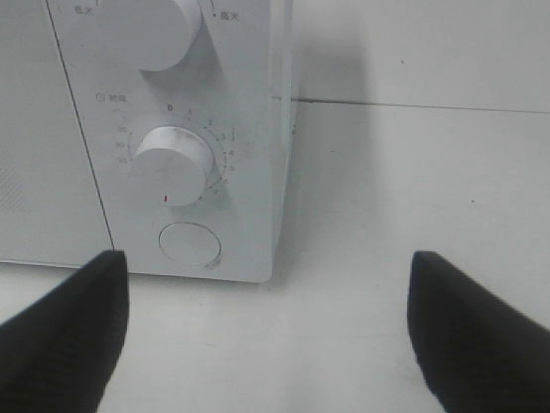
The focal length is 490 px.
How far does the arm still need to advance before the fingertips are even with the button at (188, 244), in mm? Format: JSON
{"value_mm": 146}

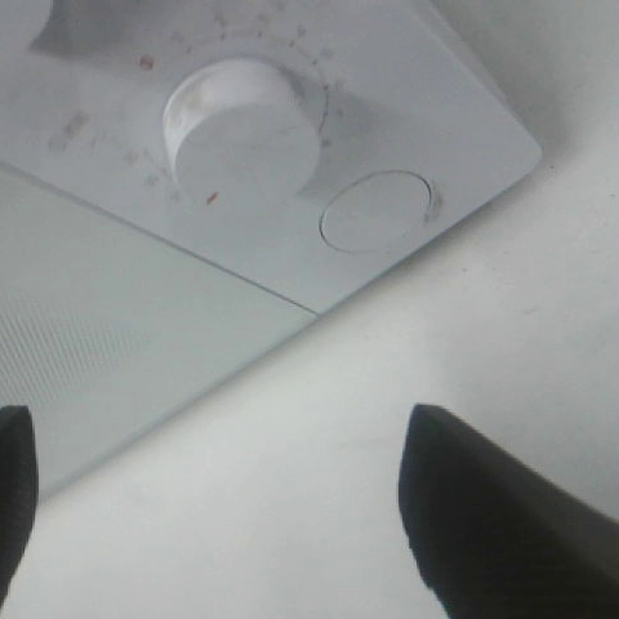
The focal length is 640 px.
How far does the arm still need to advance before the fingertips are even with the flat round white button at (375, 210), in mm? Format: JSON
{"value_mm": 95}

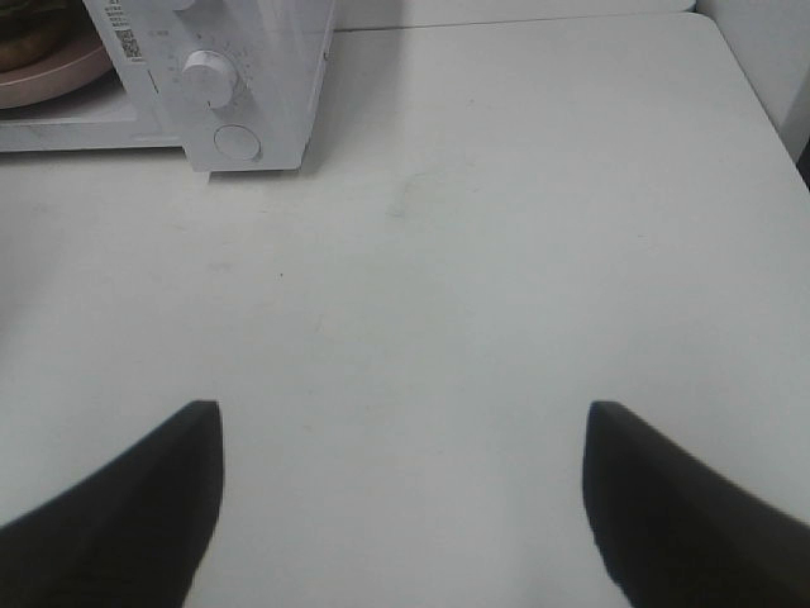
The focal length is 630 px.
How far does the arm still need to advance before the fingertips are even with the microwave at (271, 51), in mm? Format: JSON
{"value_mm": 371}

